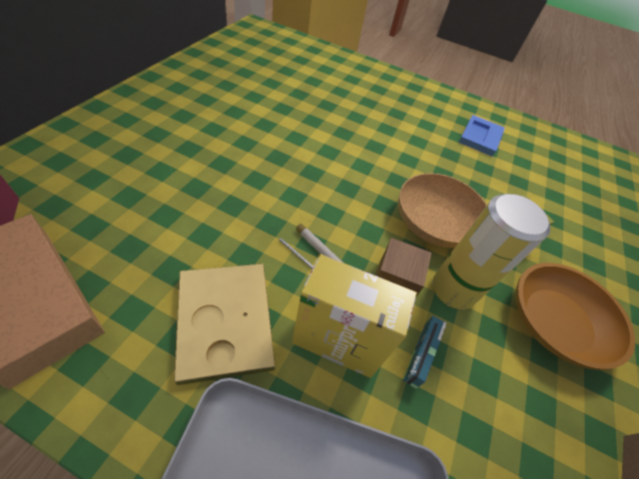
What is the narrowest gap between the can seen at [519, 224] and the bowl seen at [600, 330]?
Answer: ~3.1 cm
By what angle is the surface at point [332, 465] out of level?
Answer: ~0 degrees
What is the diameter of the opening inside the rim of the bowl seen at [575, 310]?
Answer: ~11.1 cm
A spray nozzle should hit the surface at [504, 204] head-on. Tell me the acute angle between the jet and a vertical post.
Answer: ~0 degrees
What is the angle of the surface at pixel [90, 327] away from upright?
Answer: ~0 degrees
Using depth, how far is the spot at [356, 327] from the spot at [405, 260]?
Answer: ~12.2 cm
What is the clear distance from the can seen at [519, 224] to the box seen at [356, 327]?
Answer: ~8.7 cm
